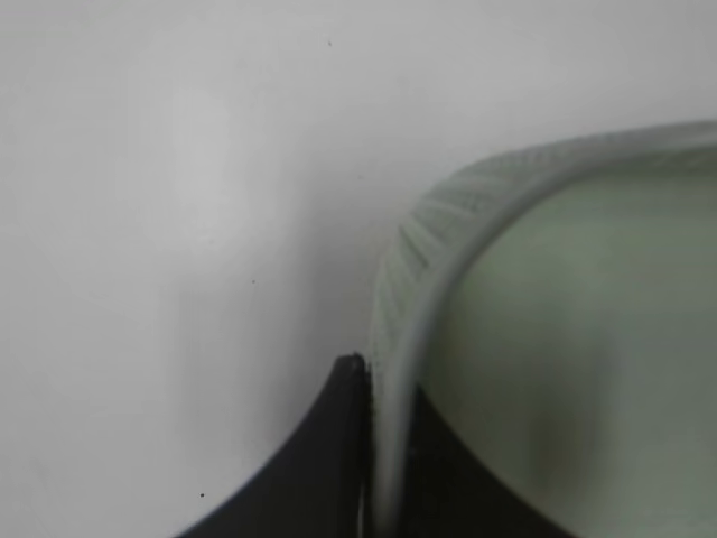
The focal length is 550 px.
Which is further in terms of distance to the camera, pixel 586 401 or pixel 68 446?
pixel 68 446

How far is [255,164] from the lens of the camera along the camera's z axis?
0.216 m

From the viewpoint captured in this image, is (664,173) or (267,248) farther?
(267,248)

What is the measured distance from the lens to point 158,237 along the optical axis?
8.43 inches

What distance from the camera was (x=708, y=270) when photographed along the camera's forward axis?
0.189 m

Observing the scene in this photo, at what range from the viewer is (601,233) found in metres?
0.184

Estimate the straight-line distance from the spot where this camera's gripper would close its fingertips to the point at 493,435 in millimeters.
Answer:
84

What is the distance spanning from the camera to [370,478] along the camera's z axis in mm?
114

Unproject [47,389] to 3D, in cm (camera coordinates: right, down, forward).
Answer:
(-12.1, 5.4, 21.7)

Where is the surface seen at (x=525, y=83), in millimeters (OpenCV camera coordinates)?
(69, -69, 227)

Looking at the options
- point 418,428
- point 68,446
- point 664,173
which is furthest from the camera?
point 68,446

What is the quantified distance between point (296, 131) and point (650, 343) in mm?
149

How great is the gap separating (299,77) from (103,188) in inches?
3.34

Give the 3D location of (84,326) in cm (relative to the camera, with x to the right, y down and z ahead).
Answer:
(-10.6, 2.9, 21.5)

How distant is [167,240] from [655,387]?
0.186 metres

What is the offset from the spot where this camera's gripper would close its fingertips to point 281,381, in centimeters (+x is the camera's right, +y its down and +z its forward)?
(-3.5, 2.3, 11.1)

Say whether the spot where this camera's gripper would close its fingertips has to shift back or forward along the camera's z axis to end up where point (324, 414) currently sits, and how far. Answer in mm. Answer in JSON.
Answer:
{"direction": "back", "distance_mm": 28}

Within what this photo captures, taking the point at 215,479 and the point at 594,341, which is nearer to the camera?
the point at 594,341

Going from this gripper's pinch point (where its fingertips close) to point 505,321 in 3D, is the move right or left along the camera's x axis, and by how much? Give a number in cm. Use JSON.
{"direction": "right", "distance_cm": 4.7}

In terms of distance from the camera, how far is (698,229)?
187 mm

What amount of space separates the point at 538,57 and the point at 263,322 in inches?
6.14

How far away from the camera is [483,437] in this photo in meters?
0.186

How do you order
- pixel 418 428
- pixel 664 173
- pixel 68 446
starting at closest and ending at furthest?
1. pixel 418 428
2. pixel 664 173
3. pixel 68 446

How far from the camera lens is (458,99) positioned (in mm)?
224

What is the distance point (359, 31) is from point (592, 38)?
0.097m

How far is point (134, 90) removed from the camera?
0.204 meters

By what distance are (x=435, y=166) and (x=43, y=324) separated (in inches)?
6.50
